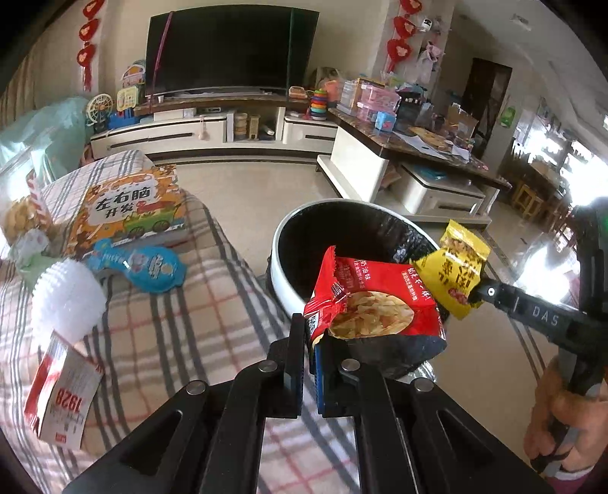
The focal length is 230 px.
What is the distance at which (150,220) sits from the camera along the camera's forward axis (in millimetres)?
207

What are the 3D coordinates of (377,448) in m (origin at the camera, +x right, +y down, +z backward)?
(0.017, 0.045, -0.041)

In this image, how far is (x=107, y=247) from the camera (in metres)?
0.165

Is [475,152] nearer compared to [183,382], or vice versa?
[183,382]

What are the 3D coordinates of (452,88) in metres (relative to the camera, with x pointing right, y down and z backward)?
(2.368, -2.838, -2.499)

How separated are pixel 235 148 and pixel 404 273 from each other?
5.355ft

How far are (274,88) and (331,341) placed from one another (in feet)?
5.753

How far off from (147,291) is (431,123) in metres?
1.735

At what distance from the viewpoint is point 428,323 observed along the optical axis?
0.106 metres

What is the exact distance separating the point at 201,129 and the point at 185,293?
5.077 ft

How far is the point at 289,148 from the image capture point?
1.515 metres

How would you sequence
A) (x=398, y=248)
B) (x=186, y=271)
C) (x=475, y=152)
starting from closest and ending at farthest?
1. (x=186, y=271)
2. (x=398, y=248)
3. (x=475, y=152)

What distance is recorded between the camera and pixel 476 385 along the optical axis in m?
0.635

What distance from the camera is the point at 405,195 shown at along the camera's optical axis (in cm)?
112.6

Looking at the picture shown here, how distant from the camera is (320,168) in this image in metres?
1.441

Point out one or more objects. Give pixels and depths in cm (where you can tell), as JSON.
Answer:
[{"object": "red snack bag", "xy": [370, 300], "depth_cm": 11.5}, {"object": "red-and-white carton", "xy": [62, 391]}, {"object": "blue fish-shaped pack", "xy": [146, 268], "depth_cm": 17.0}, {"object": "white ridged plastic tray", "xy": [67, 296]}, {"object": "checked sofa cover", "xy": [182, 326], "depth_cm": 15.7}, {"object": "trash bin", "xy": [281, 235], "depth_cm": 22.0}]

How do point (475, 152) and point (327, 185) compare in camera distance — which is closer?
point (327, 185)

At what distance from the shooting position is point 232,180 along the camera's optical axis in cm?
130.8
